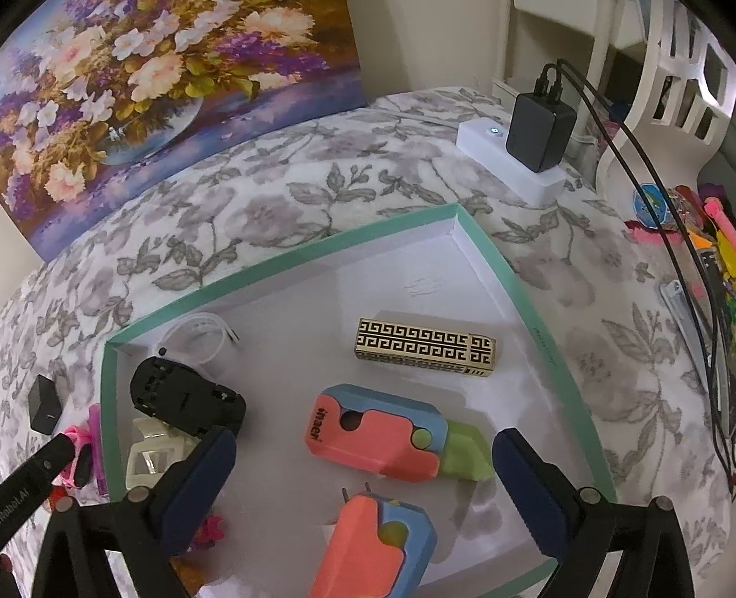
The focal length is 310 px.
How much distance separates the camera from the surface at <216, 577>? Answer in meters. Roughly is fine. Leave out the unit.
0.11

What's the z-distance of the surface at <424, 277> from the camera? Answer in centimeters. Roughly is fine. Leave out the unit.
21

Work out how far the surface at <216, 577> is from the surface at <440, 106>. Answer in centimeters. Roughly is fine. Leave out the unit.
53

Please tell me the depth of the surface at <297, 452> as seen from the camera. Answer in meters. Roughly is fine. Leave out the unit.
0.16

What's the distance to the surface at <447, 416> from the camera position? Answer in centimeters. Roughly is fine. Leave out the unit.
16

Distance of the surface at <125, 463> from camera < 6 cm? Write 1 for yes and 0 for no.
0

